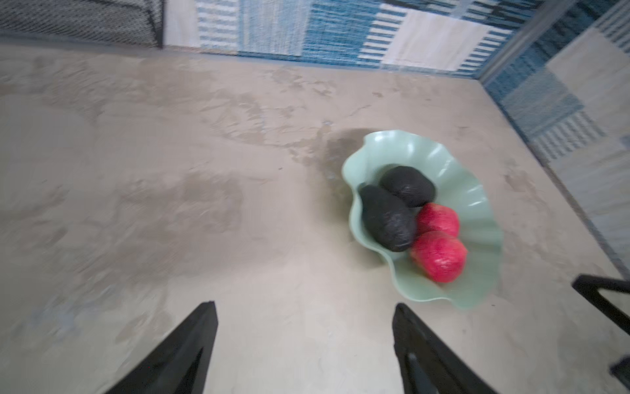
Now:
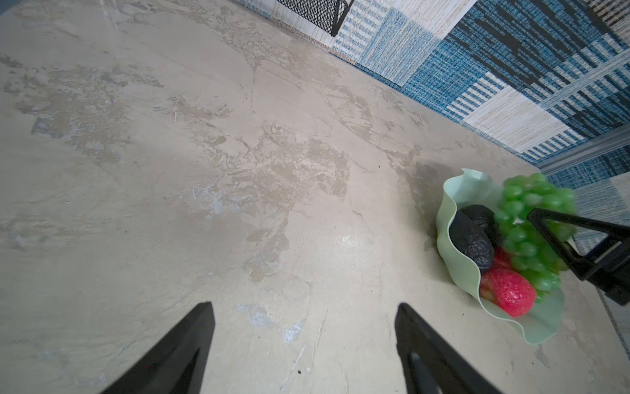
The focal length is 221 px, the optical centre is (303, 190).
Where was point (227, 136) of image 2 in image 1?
[68, 225]
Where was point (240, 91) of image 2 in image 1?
[79, 159]
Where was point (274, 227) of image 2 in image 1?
[151, 308]
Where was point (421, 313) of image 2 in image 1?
[356, 317]
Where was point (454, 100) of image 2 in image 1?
[362, 47]
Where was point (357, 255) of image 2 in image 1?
[265, 289]
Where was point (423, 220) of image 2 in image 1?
[343, 207]
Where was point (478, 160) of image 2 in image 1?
[404, 103]
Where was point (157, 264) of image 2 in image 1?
out of view
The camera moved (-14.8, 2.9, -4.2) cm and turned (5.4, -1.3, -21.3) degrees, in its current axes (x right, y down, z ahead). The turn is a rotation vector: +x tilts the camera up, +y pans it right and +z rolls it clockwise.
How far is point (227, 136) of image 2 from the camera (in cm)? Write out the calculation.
Match in image 1: (68, 225)
Lens distortion: small
With the camera's turn undone = (68, 225) rotated by (-5.4, 1.3, 21.3) degrees = (78, 159)
Parallax in x = 78 − 227 = -149 px
Pixels from centre = 78 − 303 = -225 px
Depth = (focal length × move right − pixels from centre × move ahead) ÷ parallax = (221 × (-14.8) − (-225) × (-4.2)) ÷ (-149) = (-3270.8 − 945) ÷ (-149) = -4215.8 ÷ (-149) = 28.3 cm
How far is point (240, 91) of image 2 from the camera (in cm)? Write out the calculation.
Match in image 1: (79, 159)
Lens distortion: small, but non-square pixels can throw off triangulation
Estimated depth ≈ 32.1 cm
